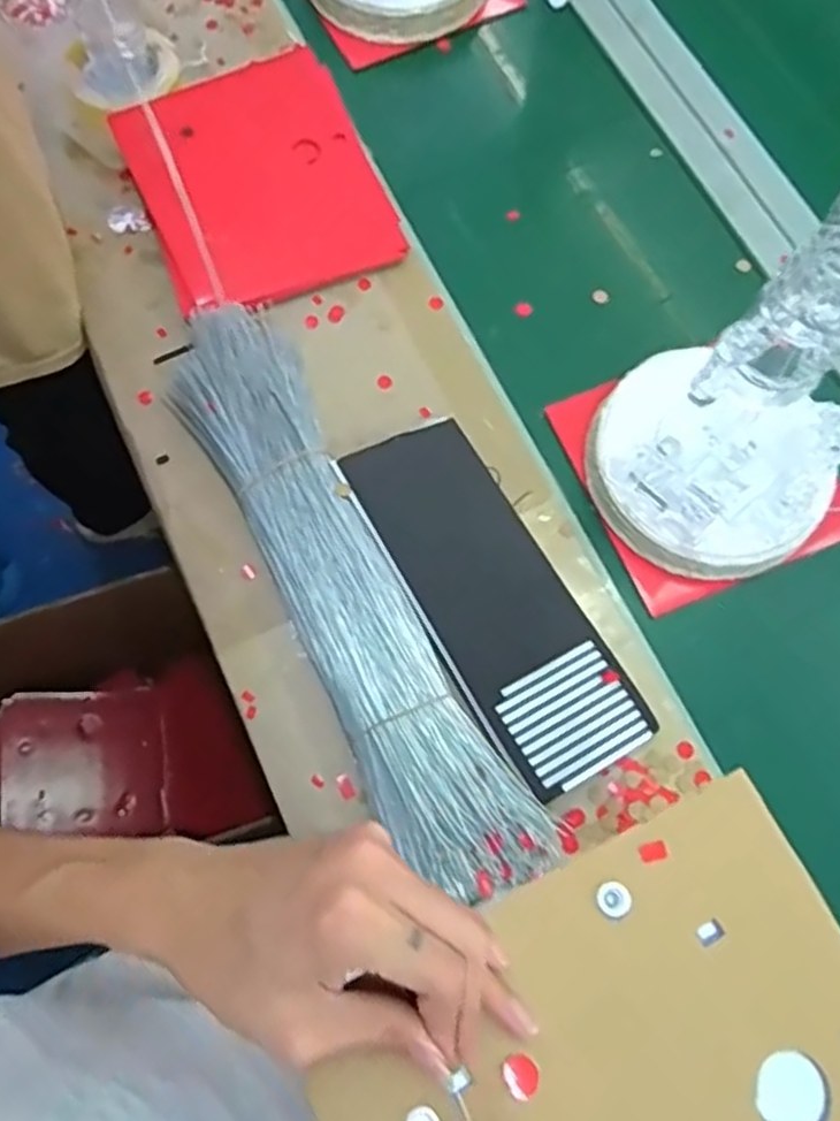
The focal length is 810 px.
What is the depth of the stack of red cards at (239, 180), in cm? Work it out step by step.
Opposite edges: (151, 223), (363, 145)
Real span: about 22.3 cm
Apparent span = sqrt((363 - 151)^2 + (223 - 145)^2) = 226 px
Depth = focal length * real span / apparent span = 810 * 22.3 / 226 = 79.9 cm
